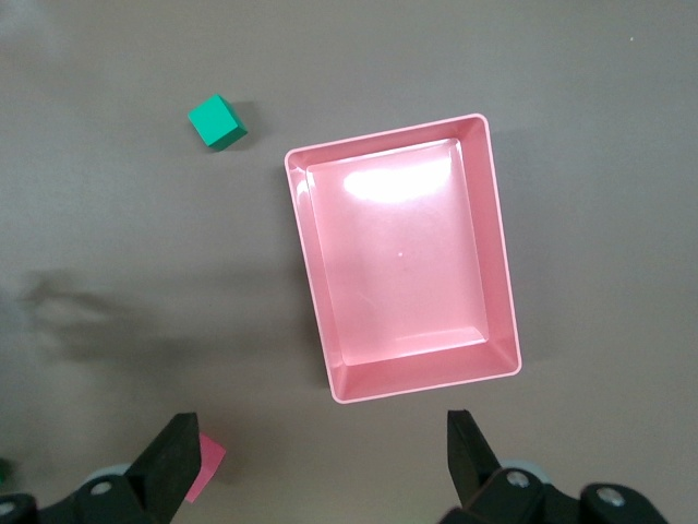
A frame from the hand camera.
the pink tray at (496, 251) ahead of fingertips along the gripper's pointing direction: 37.1 centimetres
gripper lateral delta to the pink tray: 19.7 centimetres right
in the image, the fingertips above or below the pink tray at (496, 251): below
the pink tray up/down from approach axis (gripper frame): 3.2 centimetres up
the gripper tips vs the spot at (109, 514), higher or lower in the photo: higher
